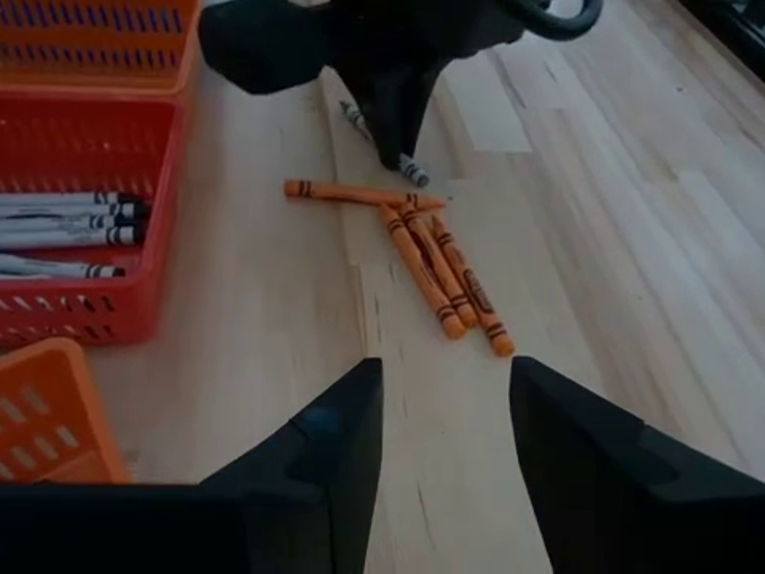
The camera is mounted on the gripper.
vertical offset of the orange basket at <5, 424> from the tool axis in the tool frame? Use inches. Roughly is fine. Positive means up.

-2

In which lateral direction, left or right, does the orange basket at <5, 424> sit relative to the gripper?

left

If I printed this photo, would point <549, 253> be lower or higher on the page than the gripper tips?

higher

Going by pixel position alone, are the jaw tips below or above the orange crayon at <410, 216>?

below

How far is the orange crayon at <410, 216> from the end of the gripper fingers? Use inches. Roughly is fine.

7

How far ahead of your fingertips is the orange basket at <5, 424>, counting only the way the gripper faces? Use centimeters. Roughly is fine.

5

